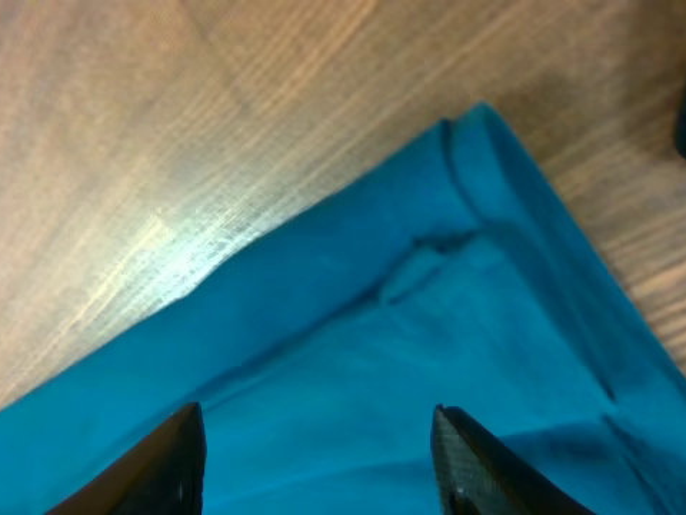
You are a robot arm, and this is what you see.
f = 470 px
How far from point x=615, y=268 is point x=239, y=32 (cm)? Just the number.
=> 15.7
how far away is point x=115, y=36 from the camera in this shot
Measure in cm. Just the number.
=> 20.9
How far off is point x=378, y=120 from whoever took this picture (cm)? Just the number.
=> 16.3
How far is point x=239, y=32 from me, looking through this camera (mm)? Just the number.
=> 180
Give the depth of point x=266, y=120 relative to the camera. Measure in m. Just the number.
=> 0.183
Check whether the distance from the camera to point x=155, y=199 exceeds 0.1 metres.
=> yes
